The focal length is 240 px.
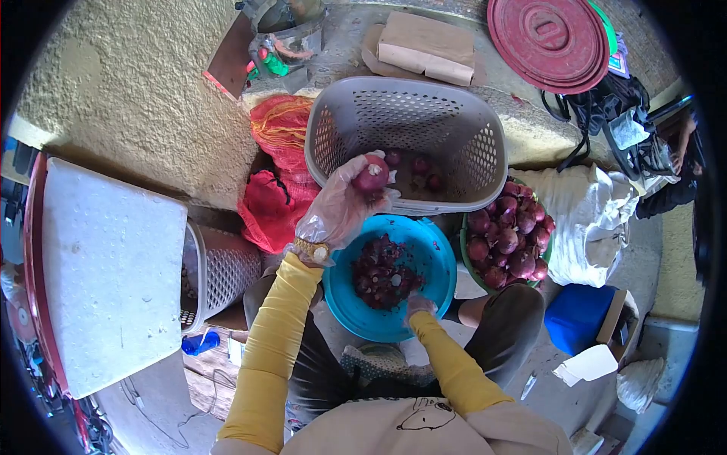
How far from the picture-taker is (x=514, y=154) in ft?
2.312

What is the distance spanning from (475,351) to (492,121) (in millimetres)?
517

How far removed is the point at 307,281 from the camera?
0.305m

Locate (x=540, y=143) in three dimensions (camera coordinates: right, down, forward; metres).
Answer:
(0.638, -0.292, 0.574)

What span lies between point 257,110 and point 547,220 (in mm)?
884

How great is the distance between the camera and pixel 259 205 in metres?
0.760

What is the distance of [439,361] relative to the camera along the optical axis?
358 mm

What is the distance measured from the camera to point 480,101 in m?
0.459

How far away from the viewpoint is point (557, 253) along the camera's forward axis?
57.5 cm

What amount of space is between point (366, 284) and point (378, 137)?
50.9cm

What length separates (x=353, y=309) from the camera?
2.336 feet

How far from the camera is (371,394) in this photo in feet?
1.158

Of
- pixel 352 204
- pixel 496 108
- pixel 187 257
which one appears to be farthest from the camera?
pixel 187 257

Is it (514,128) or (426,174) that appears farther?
(426,174)

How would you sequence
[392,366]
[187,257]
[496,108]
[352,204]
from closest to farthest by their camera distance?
1. [352,204]
2. [392,366]
3. [496,108]
4. [187,257]

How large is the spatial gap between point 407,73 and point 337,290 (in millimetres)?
663

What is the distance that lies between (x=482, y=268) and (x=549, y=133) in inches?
19.90

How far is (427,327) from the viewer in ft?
1.540

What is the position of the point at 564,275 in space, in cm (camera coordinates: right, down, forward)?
(75.4, 16.8, 57.3)

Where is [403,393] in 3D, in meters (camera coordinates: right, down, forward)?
(0.086, 0.293, 0.333)

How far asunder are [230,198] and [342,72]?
50.9cm

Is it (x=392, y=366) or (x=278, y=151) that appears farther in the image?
(x=278, y=151)
